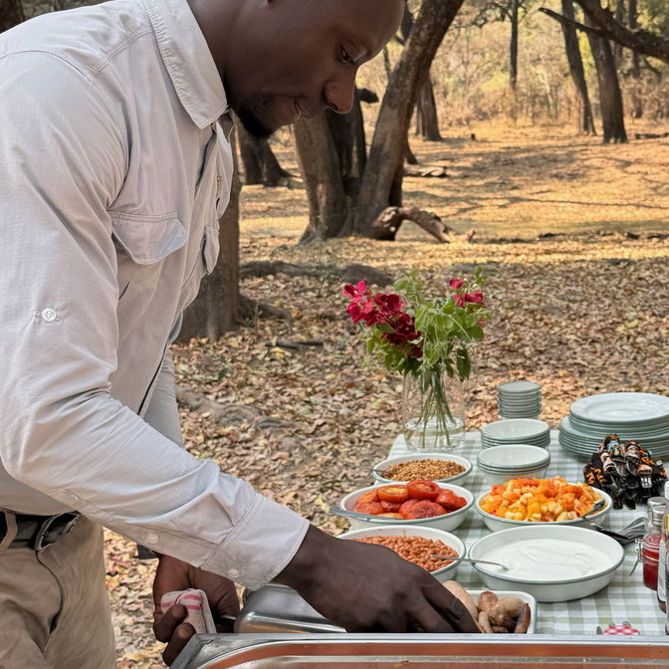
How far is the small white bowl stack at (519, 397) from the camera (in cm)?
302.1
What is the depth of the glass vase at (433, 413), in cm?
292.2
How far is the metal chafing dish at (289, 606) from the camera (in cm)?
131.1
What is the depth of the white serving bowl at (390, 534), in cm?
210.2
